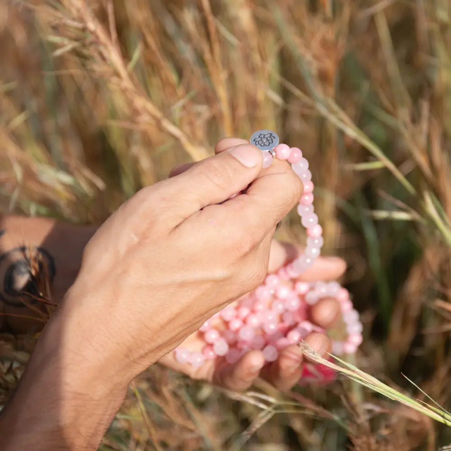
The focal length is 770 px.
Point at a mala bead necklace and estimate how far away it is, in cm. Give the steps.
Position in the image: (279, 294)
Opposite edges: (267, 361), (301, 151)
Size in the image = sqrt((301 - 267)**2 + (361 - 151)**2) = 213 px
True size ~ 13.0 cm
Distance from the camera = focal length * true size / size in the image = 770 * 13.0 / 213 = 47.0 cm
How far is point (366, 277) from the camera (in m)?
0.60
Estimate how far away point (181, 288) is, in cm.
37.1
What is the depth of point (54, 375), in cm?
35.4
